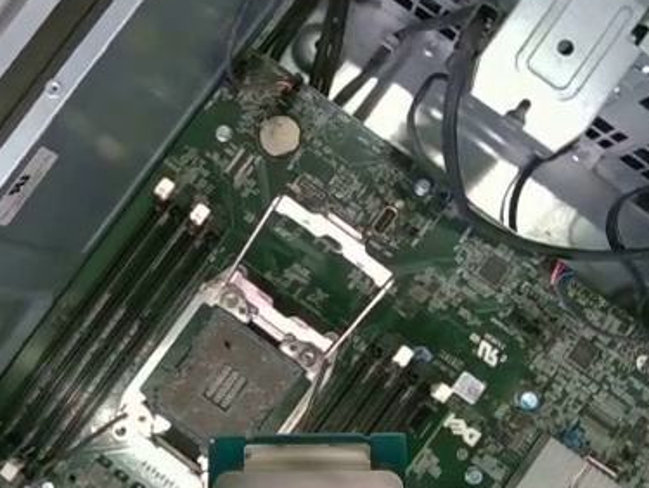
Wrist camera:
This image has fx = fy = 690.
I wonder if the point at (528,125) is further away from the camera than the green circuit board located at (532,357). no
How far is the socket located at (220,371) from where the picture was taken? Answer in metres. 0.324
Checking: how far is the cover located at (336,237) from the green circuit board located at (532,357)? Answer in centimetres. 11.0
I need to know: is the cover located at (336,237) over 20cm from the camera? yes
